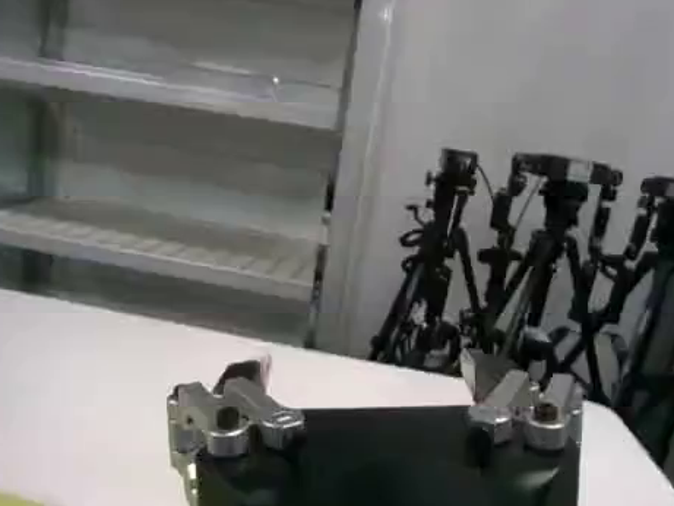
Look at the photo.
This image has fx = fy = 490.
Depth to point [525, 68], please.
1.39 meters
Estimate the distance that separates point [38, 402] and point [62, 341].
0.12 meters
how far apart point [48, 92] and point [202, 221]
0.56 meters
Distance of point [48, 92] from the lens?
1.41 meters
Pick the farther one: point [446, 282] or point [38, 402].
point [446, 282]
